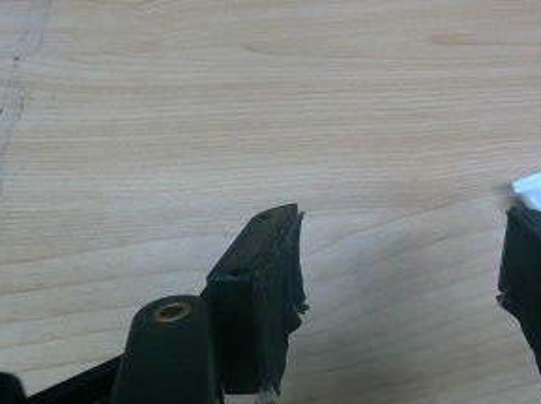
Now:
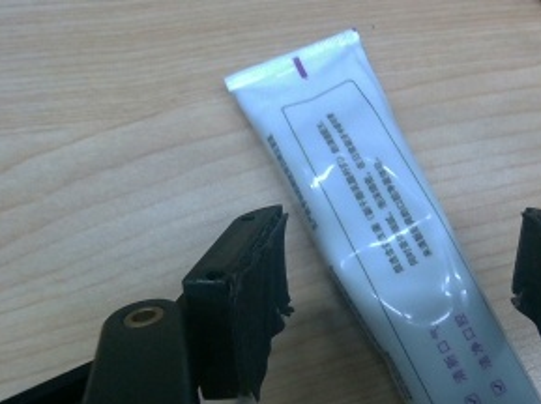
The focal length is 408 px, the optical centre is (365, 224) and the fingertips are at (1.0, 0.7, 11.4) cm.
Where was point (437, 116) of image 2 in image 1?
out of view
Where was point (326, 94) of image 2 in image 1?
out of view
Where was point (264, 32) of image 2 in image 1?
[520, 143]
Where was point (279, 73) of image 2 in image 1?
out of view
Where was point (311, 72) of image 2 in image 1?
out of view
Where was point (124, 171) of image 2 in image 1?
[427, 251]
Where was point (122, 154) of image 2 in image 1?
[423, 237]
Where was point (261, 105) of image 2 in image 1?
out of view
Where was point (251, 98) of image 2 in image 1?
[540, 200]
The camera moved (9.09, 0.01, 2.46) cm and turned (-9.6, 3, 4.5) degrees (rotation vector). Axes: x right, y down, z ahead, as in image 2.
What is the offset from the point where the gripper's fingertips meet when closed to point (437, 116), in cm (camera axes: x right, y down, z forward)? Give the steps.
In image 1: out of view, so can't triangulate
Depth ~ 14.2 cm
Right of the camera = (x - centre x) * depth / focal length = (437 - 365) * 14.2 / 408 = 2.5 cm
Down from the camera = (y - centre y) * depth / focal length = (116 - 224) * 14.2 / 408 = -3.8 cm
Offset = (right, down, depth) - fingertips = (2.5, -3.8, 14.2) - (1.0, 0.7, 11.4) = (1.5, -4.5, 2.8) cm
Is that point where the fingertips would close? no
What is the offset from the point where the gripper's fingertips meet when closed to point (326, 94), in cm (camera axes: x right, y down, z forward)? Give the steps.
In image 1: out of view, so can't triangulate
Depth ~ 12.7 cm
Right of the camera = (x - centre x) * depth / focal length = (326 - 365) * 12.7 / 408 = -1.2 cm
Down from the camera = (y - centre y) * depth / focal length = (94 - 224) * 12.7 / 408 = -4.0 cm
Offset = (right, down, depth) - fingertips = (-1.2, -4.0, 12.7) - (1.0, 0.7, 11.4) = (-2.2, -4.7, 1.3) cm
Is that point where the fingertips would close? no
